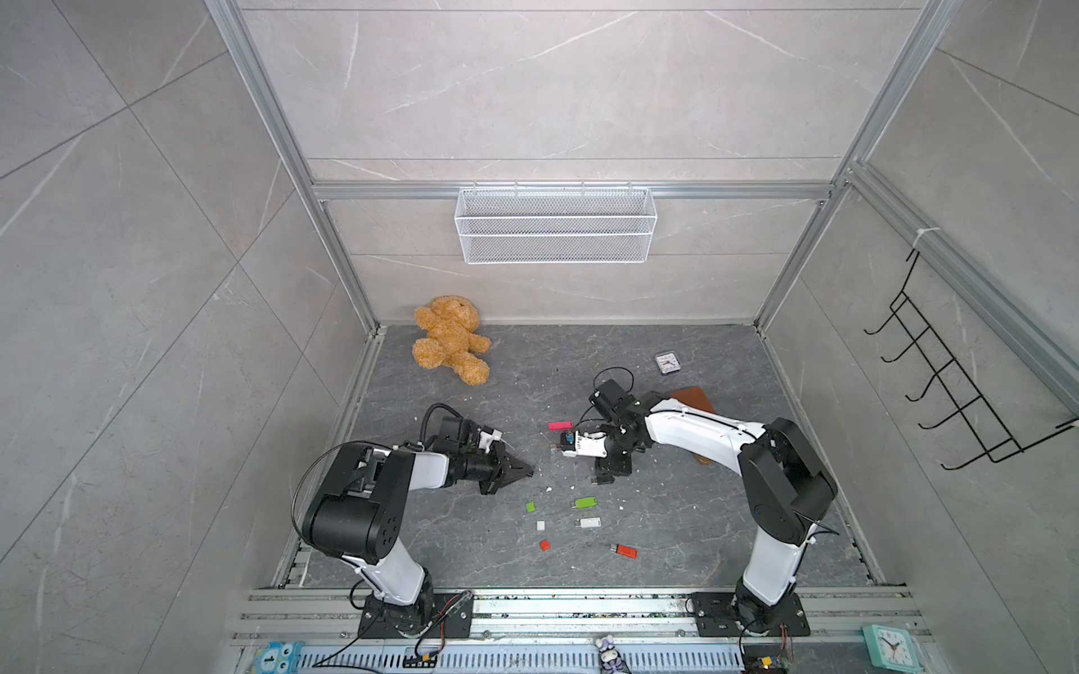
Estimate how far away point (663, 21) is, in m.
0.708
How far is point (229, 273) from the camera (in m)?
0.721
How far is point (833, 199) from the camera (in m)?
0.938
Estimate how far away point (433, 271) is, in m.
1.121
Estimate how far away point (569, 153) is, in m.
0.878
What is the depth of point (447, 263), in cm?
109.8
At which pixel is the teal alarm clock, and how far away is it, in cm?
(891, 650), 70.2 cm
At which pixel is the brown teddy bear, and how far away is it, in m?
(450, 322), 1.113 m
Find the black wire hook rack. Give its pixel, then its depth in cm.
(997, 444), 59.2 cm
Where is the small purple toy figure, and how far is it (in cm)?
(610, 661), 68.3 cm
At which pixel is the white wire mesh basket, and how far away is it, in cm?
(486, 232), 95.4 cm
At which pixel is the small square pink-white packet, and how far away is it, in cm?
(668, 362), 111.2 cm
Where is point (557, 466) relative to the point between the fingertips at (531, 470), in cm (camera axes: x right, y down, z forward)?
5.7, 0.3, 4.2
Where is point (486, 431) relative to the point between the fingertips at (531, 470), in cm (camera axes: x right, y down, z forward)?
-10.2, -8.2, 2.2
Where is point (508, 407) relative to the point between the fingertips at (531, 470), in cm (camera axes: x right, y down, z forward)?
-6.4, -12.0, 15.0
